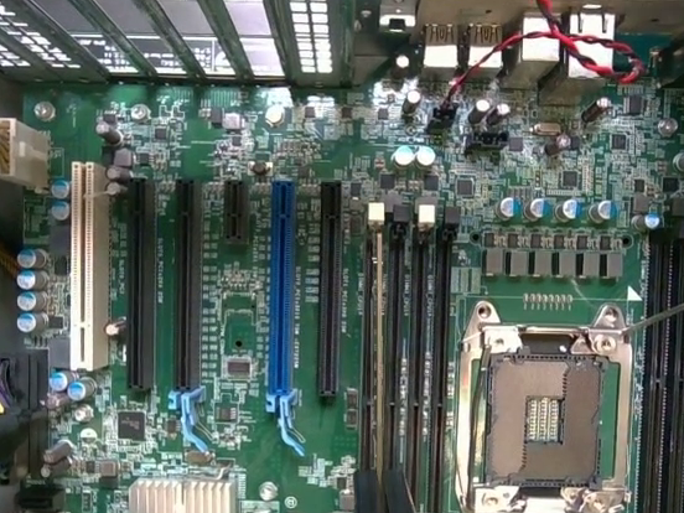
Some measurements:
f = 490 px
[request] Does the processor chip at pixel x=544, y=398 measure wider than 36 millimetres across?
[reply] Yes
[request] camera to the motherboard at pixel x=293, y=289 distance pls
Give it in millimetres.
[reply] 213
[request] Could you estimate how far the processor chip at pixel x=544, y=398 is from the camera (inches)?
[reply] 8.5
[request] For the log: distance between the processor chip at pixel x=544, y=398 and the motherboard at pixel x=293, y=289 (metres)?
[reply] 0.121
